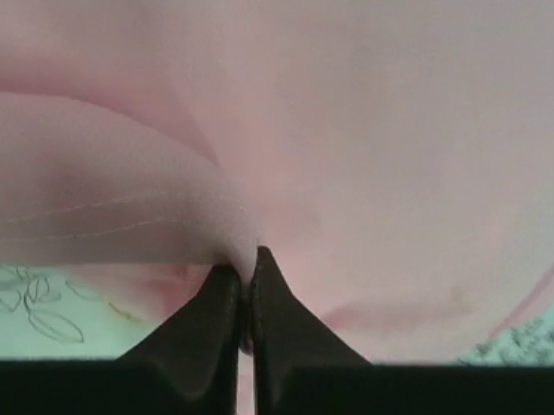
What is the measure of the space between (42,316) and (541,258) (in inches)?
7.38

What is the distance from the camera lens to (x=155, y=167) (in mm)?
152

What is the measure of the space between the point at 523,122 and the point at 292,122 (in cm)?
8.1

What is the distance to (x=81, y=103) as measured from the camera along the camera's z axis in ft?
0.446

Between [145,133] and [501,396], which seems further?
[145,133]

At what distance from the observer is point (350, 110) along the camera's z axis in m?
0.164

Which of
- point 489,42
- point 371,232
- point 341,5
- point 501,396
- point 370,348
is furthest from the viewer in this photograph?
point 370,348

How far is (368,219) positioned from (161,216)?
7.0 centimetres

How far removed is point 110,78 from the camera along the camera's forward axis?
0.135 meters

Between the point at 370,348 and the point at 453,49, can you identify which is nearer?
the point at 453,49

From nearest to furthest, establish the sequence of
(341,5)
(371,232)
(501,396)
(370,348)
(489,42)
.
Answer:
1. (501,396)
2. (341,5)
3. (489,42)
4. (371,232)
5. (370,348)

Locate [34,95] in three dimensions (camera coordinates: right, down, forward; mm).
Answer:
(-56, -26, 131)

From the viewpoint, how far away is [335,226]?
0.190m

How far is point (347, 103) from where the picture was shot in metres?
0.162

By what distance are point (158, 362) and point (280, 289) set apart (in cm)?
3.9

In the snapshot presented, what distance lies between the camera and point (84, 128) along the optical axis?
0.139m

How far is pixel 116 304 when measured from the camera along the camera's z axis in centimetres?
17.8

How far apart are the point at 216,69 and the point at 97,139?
34mm

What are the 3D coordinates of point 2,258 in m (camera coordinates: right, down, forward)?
(-0.074, 0.014, 0.154)

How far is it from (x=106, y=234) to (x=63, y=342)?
1.74 inches

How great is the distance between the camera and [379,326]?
227 mm

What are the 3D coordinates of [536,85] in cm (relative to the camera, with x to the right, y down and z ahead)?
(8.0, -3.8, 18.2)

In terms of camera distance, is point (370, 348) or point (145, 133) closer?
point (145, 133)
